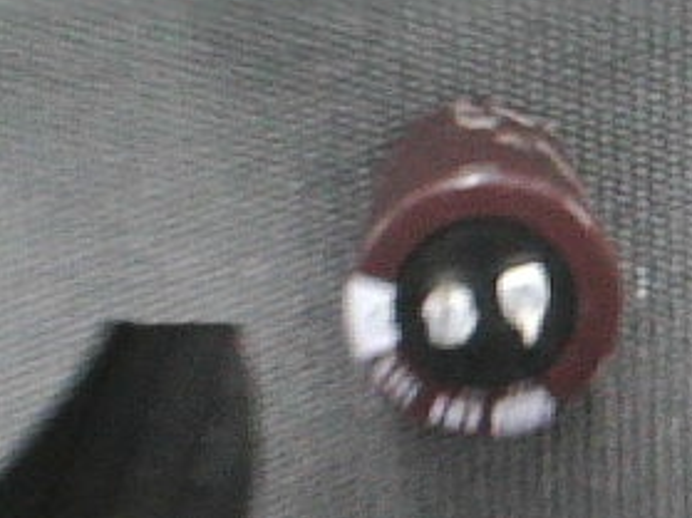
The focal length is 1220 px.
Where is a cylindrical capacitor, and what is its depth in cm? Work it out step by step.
Position in the image: (487, 281)
Endpoints: (365, 236), (617, 311)
Size in pixels = sqrt((617 - 365)^2 + (311 - 236)^2) = 263 px
Real size: about 2.6 cm
Depth = focal length * real size / size in pixels = 1220 * 2.6 / 263 = 12.1 cm
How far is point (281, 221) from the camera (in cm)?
16.9
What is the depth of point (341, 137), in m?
0.168
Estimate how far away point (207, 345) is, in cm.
10.2
